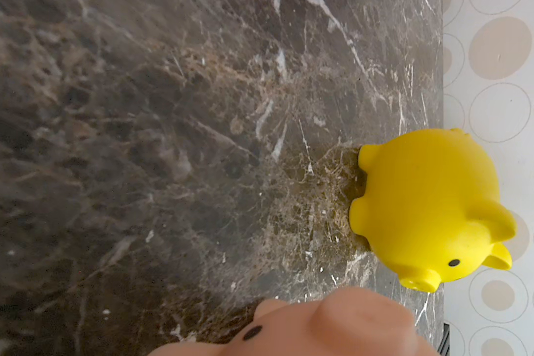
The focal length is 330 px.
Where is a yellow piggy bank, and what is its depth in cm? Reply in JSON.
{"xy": [430, 216], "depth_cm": 22.1}
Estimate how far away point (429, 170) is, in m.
0.228
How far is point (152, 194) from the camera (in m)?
0.117
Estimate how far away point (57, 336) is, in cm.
9.2
